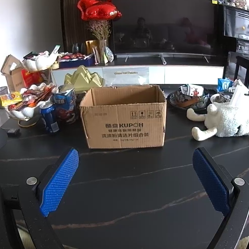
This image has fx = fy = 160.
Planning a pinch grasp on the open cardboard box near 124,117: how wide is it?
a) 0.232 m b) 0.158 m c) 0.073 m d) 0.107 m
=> a) 0.232 m
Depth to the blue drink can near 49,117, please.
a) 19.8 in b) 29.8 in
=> a) 19.8 in
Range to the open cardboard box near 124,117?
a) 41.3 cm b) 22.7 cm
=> a) 41.3 cm
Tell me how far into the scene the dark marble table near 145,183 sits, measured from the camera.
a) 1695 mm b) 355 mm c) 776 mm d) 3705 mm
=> b) 355 mm
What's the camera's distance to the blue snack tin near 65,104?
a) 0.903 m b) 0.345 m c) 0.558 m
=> c) 0.558 m
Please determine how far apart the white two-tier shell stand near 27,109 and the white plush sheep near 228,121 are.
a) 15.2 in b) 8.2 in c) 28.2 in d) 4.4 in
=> c) 28.2 in
